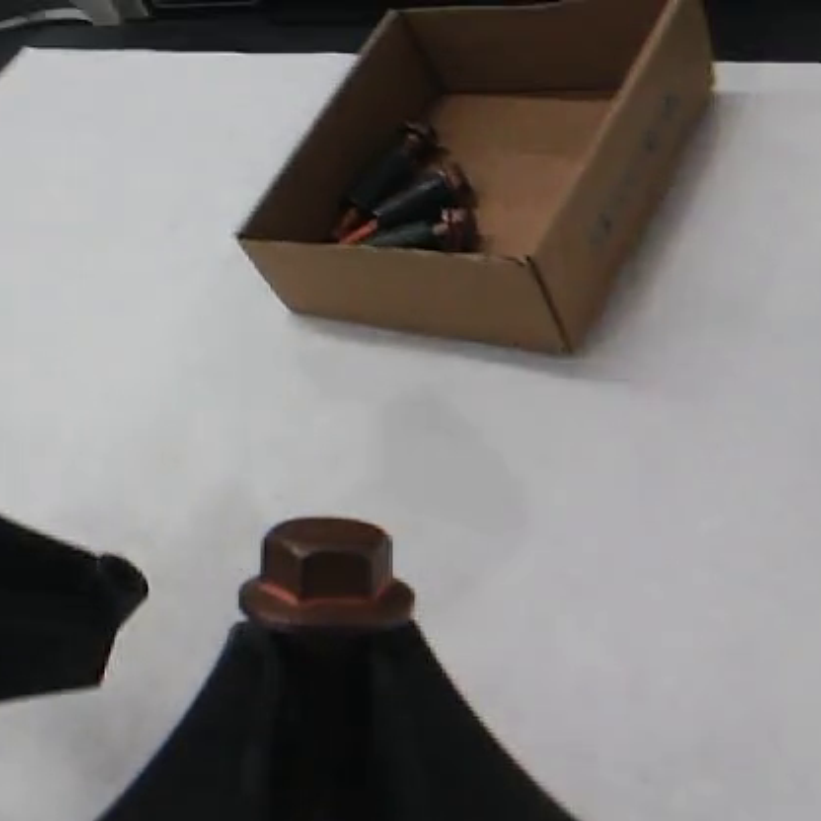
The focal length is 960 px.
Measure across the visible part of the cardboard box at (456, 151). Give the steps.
Real size ≈ 16.0 cm
Opposite edges: (311, 130), (670, 184)
Apparent size = √((670 − 311)² + (184 − 130)²) = 363 px
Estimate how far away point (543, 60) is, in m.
0.429
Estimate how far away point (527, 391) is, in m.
0.340
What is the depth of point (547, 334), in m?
0.339
